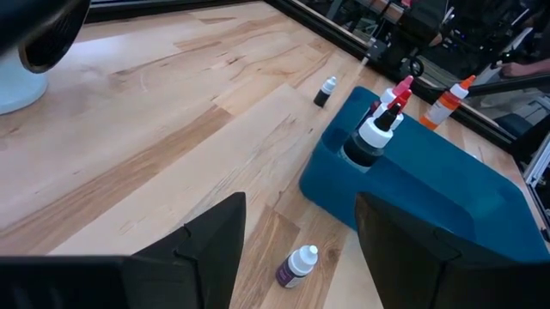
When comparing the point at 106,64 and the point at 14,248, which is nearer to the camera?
the point at 14,248

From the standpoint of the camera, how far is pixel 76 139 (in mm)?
232

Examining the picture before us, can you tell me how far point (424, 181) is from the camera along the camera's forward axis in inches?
16.05

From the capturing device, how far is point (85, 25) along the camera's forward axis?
1.135 feet

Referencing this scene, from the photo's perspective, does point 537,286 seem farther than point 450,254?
No

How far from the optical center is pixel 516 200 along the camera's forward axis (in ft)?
1.14

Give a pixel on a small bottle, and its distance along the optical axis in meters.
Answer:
(299, 263), 0.197 meters

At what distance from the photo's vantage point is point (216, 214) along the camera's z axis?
3.31 inches

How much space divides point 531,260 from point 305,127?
284 millimetres

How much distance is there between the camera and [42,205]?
0.615ft

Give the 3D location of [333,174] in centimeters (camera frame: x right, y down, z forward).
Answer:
(5.3, 1.6, 25.8)

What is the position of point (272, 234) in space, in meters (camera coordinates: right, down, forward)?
(-0.004, 0.069, 0.246)

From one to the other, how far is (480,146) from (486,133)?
7.6cm

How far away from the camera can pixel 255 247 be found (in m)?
0.23

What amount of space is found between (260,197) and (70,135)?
173 mm

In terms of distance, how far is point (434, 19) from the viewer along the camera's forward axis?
1.894ft

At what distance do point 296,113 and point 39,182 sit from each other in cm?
29.6

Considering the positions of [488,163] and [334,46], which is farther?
[334,46]
